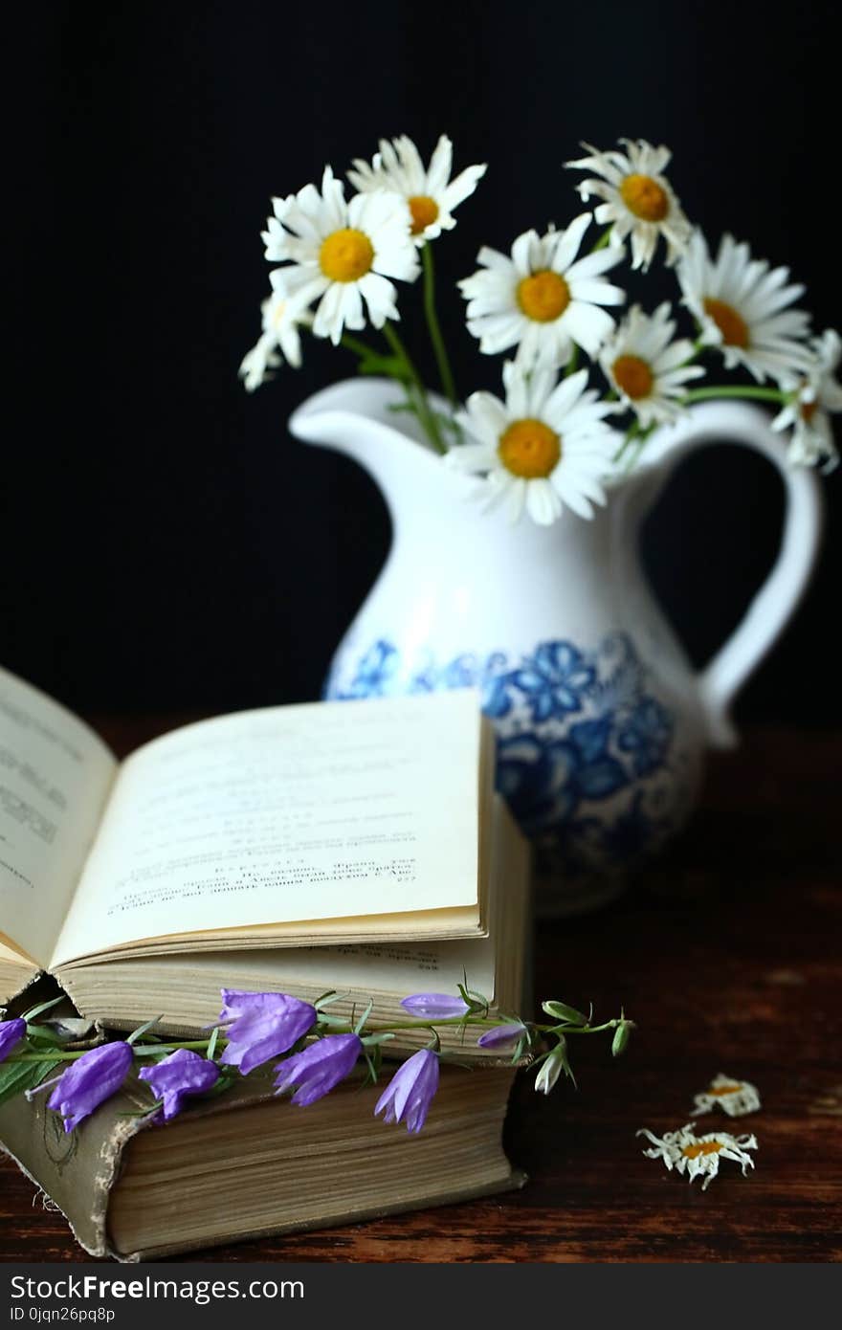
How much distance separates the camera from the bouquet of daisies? Around 703 millimetres
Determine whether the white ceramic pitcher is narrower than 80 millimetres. No
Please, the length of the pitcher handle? Around 124 millimetres
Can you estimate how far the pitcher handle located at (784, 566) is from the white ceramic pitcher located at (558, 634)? Around 106 millimetres
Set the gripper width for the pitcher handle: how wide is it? Around 61 millimetres
